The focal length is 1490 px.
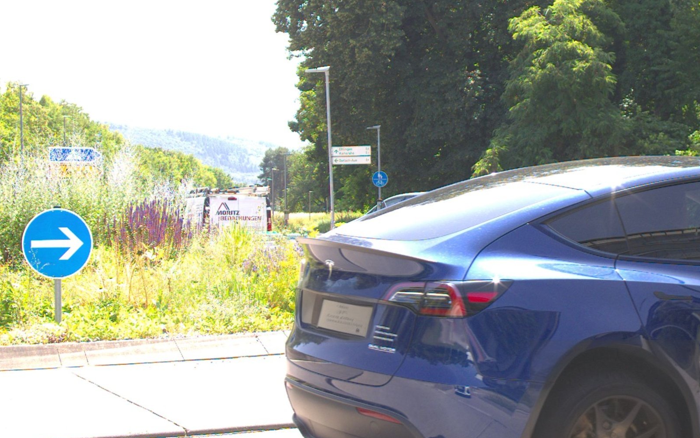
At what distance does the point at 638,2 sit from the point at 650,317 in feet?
179

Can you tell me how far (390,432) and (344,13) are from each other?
170 ft

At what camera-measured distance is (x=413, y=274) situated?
6.28m

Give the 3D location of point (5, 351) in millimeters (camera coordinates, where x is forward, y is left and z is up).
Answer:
(11427, 2634, -1010)

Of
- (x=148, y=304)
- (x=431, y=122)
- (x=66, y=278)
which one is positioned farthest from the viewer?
(x=431, y=122)

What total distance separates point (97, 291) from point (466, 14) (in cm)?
4596

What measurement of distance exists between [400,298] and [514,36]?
53.8m

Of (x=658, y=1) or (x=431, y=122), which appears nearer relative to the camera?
(x=658, y=1)

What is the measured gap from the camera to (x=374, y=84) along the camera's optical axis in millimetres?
58233

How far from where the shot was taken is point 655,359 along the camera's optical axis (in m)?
6.46

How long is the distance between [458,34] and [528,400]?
186 ft

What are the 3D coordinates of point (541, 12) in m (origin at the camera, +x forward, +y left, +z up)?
(53.17, -6.80, 7.27)

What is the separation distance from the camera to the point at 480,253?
640 cm

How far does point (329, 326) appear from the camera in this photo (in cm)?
636

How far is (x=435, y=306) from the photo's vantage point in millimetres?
6265

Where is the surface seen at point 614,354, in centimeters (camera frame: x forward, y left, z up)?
(641, -113, -58)

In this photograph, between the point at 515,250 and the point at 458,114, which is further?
the point at 458,114

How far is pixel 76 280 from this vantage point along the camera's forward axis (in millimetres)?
12730

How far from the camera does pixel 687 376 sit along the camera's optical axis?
21.4 ft

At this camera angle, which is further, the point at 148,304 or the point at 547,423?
the point at 148,304

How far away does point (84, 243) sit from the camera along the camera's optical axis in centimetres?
1275

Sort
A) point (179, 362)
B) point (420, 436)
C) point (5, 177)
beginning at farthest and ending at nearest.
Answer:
point (5, 177), point (179, 362), point (420, 436)

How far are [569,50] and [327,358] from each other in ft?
151
